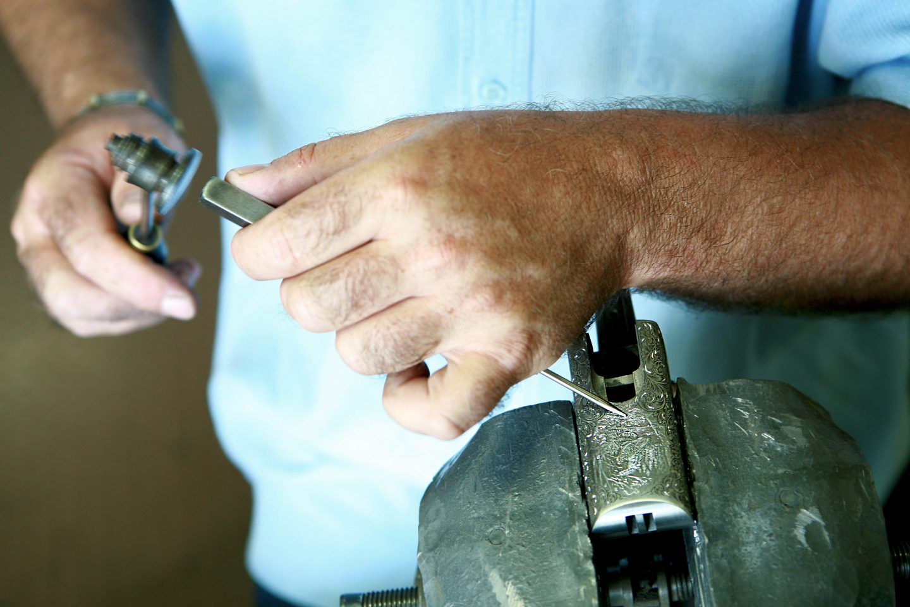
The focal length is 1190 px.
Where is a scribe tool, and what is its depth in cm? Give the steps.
Pixel: (258, 210)
Edges: (203, 188), (625, 414)
Apparent size = sqrt((625 - 203)**2 + (414 - 188)**2) = 479 px
Actual size ~ 12.5 cm
Depth = focal length * actual size / apparent size = 1190 * 12.5 / 479 = 31.1 cm
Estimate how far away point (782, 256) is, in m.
0.347
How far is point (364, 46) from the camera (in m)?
0.411
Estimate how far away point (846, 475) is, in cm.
30.1
